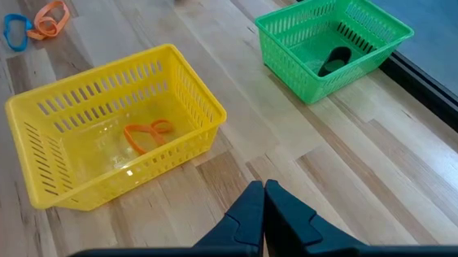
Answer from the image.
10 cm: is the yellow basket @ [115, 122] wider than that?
Yes

